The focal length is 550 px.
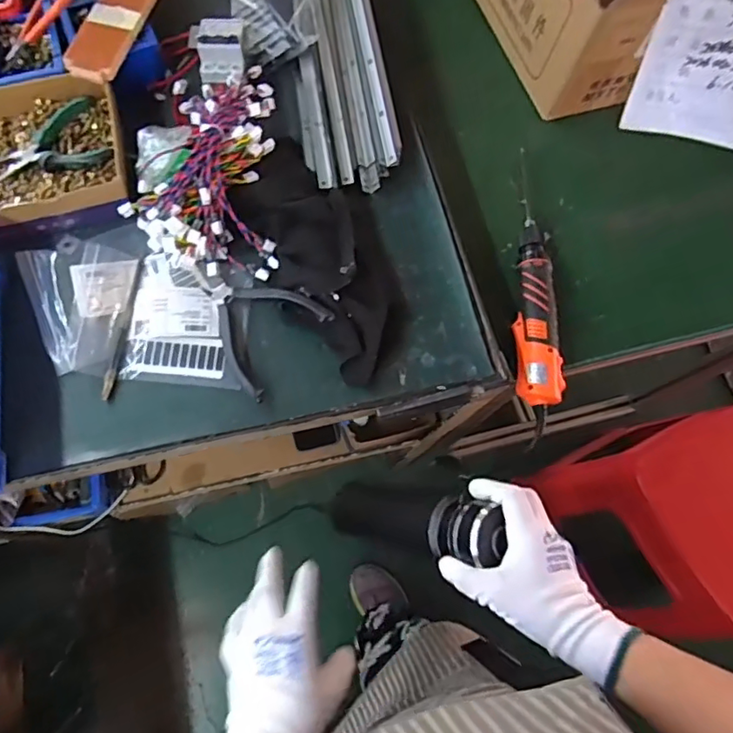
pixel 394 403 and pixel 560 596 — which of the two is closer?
pixel 560 596

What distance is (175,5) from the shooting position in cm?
79.5

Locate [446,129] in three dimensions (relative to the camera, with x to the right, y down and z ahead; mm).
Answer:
(111, -349, 821)

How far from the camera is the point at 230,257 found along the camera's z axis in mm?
626

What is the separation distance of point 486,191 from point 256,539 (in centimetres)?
95.2

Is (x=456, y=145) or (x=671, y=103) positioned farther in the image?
(x=456, y=145)

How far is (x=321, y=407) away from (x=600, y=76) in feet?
1.946

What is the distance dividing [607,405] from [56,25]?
1394 mm

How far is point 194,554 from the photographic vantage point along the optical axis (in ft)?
4.049

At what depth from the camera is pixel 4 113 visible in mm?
636

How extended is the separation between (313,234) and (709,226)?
24.68 inches

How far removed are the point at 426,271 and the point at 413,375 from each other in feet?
0.422

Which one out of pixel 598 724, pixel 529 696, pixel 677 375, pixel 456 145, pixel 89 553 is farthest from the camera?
pixel 677 375

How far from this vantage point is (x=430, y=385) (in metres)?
0.612

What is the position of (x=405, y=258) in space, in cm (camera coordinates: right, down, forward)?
(4.2, -12.8, 65.7)

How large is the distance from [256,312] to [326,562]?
916 mm

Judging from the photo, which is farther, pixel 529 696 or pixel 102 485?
pixel 102 485

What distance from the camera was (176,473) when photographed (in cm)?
92.0

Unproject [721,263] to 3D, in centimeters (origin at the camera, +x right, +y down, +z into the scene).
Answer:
(52.1, -15.6, 88.6)

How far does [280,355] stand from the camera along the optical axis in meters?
0.604

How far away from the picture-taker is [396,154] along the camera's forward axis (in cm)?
66.4

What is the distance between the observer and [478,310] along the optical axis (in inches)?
25.18

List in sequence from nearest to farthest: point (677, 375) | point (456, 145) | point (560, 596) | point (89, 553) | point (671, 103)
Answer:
point (560, 596)
point (671, 103)
point (456, 145)
point (89, 553)
point (677, 375)
